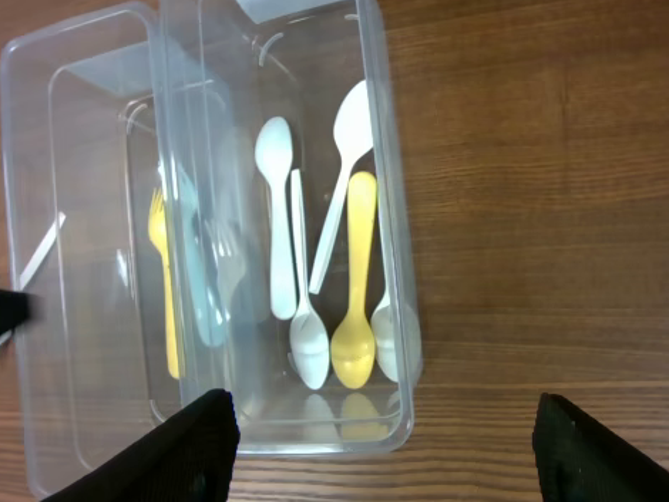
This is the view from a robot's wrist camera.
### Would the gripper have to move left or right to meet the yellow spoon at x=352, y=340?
left

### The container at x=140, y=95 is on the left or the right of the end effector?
left

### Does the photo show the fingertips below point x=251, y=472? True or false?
False.

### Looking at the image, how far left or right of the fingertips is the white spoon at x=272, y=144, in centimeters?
left 9.1

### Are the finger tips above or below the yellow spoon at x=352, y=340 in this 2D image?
Below.

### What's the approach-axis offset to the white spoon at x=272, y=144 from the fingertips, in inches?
11.6

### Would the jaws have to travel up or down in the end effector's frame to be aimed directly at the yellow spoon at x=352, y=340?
down

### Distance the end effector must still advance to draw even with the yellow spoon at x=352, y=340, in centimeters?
20.7

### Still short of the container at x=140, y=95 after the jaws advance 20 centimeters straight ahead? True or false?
True.

